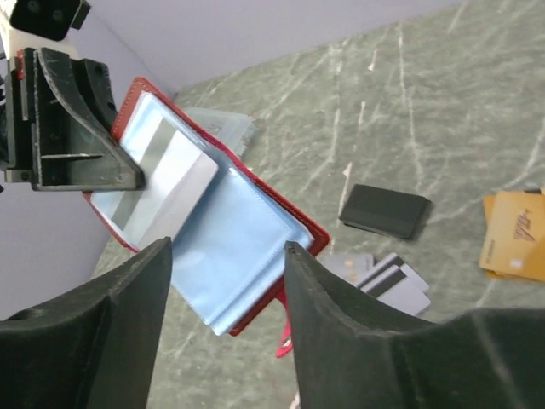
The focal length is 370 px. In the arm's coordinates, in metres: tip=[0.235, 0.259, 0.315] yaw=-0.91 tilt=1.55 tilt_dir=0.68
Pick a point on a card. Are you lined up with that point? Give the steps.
Card: at (527, 215)
Going straight down, the gripper lands at: (423, 386)
Offset right in the picture ≈ 0.137 m
Offset up in the picture ≈ 0.132 m
Picture right, in the arm's axes = (cos(yaw), sin(yaw)) = (cos(-0.91), sin(-0.91)) = (0.614, -0.790)
Picture up, in the arm's axes = (-sin(yaw), cos(yaw)) = (0.790, 0.614)
Move = offset right × picture right + offset up × picture up = 0.137 × (0.614, -0.790) + 0.132 × (0.790, 0.614) = (0.188, -0.027) m
Target = tip + move = (0.235, 0.259) + (0.188, -0.027) = (0.423, 0.232) m
Length of the move = √(0.188² + (-0.027)²) = 0.190 m
Lined up (within 0.02 m)? 0.190 ≥ 0.02, so no
